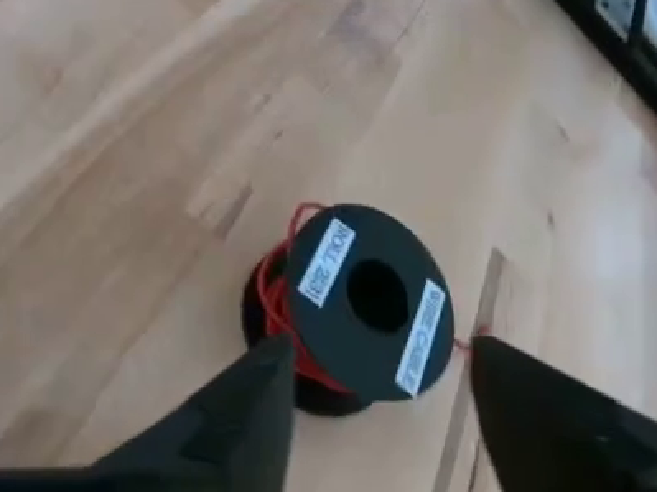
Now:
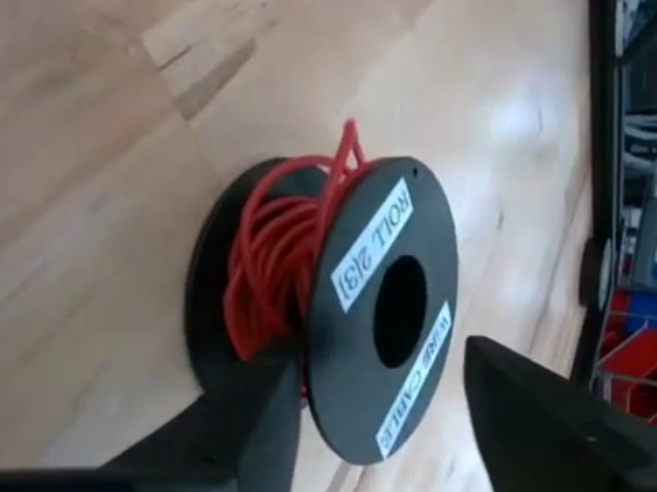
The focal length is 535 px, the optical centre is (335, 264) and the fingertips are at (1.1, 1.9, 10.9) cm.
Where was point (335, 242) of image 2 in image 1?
[294, 270]
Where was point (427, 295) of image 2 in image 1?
[402, 280]
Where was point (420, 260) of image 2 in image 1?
[382, 260]
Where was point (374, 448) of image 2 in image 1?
[398, 389]
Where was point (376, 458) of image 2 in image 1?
[403, 395]
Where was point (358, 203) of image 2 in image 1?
[303, 244]
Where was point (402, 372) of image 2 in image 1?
[402, 334]
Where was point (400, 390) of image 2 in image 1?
[405, 347]
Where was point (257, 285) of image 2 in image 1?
[269, 307]
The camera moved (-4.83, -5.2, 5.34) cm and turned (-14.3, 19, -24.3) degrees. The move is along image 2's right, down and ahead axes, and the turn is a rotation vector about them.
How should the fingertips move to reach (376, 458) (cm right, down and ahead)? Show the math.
Same point in image 1: (403, 395)
Lens distortion: small
Corrected for the turn = (403, 395) rotated by (14.3, -19, 24.3) degrees = (197, 242)
Shift in y = 242 − 458 = -216 px
Pixels from centre = 242 − 264 = -22 px
Depth = (focal length × move down − pixels from centre × move ahead) ÷ shift = (535 × (-5.2) − (-22) × 5.34) ÷ (-216) = (-2782 − (-117.48)) ÷ (-216) = -2664.52 ÷ (-216) = 12.3 cm
Right of the camera = (x − centre x) × depth ÷ focal length = (376 − 335) × 12.3 ÷ 535 = 0.9 cm
Down from the camera = (y − centre y) × depth ÷ focal length = (458 − 264) × 12.3 ÷ 535 = 4.5 cm
Offset = (right, down, depth) − fingertips = (0.9, 4.5, 12.3) − (1.1, 1.9, 10.9) = (-0.2, 2.6, 1.4) cm
Between the fingers? no
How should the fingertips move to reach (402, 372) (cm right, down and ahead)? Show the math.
Same point in image 1: (402, 334)
Lens distortion: small
Corrected for the turn = (402, 334) rotated by (14.3, -19, 24.3) degrees = (220, 186)
Shift in y = 186 − 372 = -186 px
Pixels from centre = 186 − 264 = -78 px
Depth = (focal length × move down − pixels from centre × move ahead) ÷ shift = (535 × (-5.2) − (-78) × 5.34) ÷ (-186) = (-2782 − (-416.52)) ÷ (-186) = -2365.48 ÷ (-186) = 12.7 cm
Right of the camera = (x − centre x) × depth ÷ focal length = (402 − 335) × 12.7 ÷ 535 = 1.6 cm
Down from the camera = (y − centre y) × depth ÷ focal length = (372 − 264) × 12.7 ÷ 535 = 2.6 cm
Offset = (right, down, depth) − fingertips = (1.6, 2.6, 12.7) − (1.1, 1.9, 10.9) = (0.5, 0.7, 1.8) cm
Between the fingers? maybe
